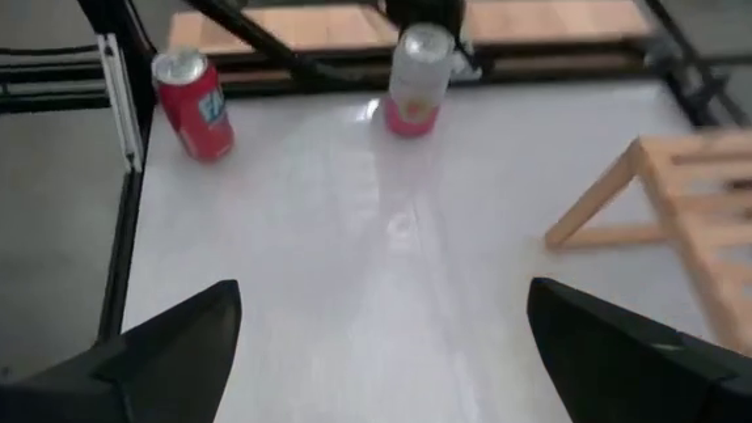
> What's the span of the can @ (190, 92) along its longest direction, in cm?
12.3
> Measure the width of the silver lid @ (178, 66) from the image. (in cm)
5.2
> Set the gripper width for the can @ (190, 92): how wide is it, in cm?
6.1
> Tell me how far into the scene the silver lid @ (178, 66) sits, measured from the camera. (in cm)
41.7
